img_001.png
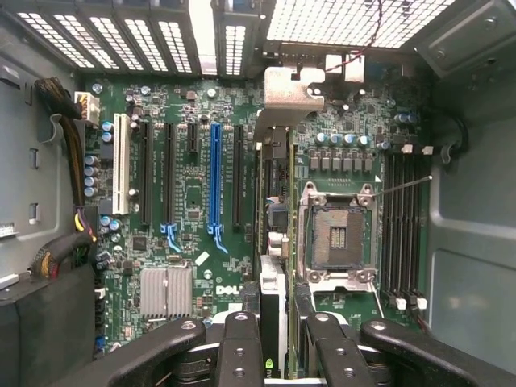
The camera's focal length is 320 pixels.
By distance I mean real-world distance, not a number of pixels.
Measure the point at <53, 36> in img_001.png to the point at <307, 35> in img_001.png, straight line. around 181 millimetres
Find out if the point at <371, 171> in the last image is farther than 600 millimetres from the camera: no
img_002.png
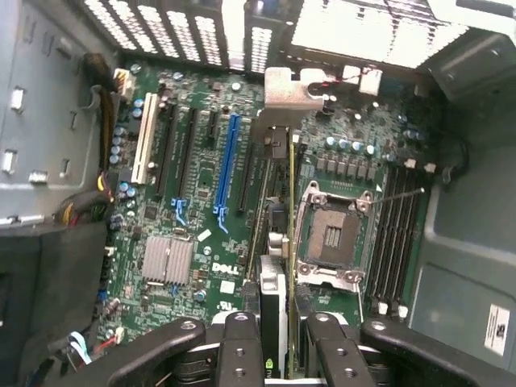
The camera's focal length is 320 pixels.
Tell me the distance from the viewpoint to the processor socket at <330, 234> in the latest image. around 317 millimetres
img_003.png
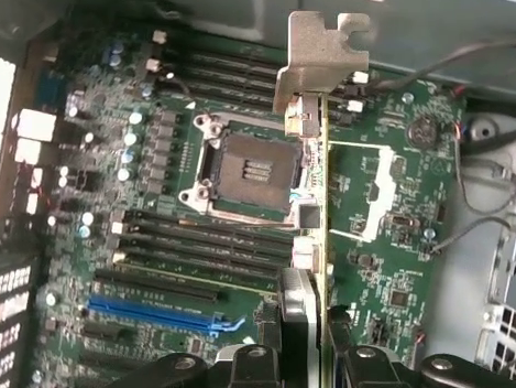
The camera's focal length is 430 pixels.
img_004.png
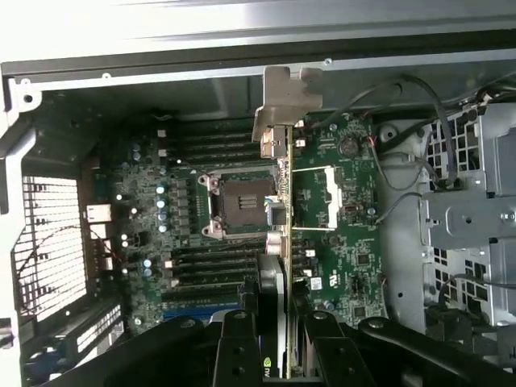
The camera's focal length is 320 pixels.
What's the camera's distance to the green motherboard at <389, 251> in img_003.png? around 317 millimetres
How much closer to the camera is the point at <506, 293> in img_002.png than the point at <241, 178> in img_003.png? 101 millimetres
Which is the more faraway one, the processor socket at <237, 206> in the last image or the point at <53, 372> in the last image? the processor socket at <237, 206> in the last image
